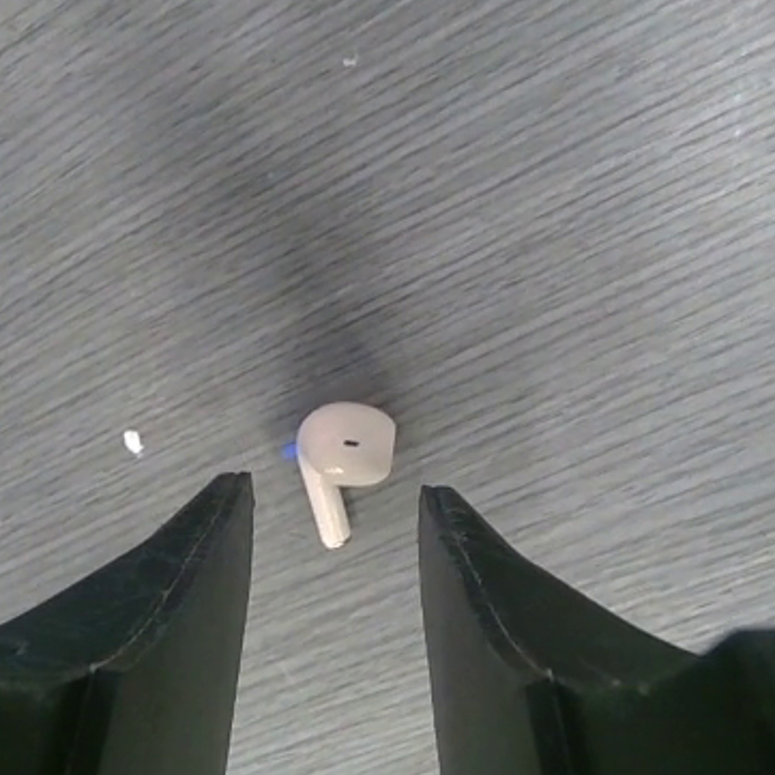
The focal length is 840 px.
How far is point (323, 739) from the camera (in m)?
0.19
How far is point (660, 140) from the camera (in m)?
0.14
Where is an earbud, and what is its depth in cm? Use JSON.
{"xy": [342, 436], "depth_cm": 15.3}
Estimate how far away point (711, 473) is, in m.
0.16
